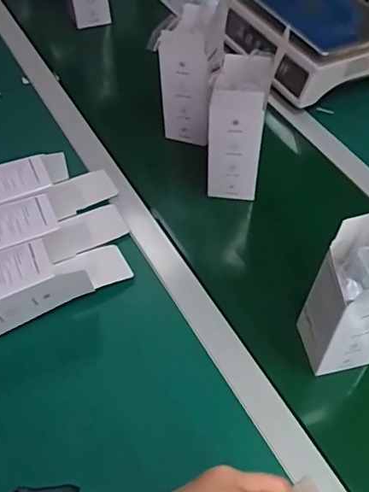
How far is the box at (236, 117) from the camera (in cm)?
70.5
